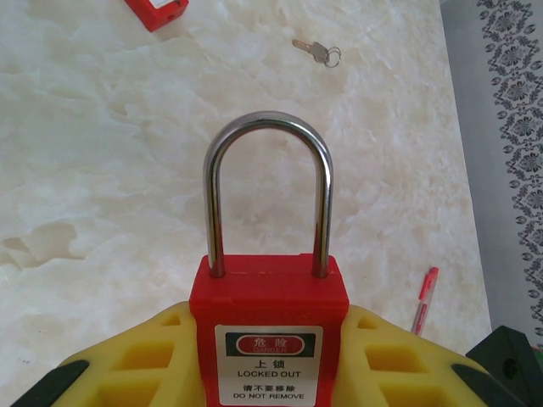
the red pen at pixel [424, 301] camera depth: 429mm
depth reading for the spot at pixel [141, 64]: 265mm
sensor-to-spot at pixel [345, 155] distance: 386mm
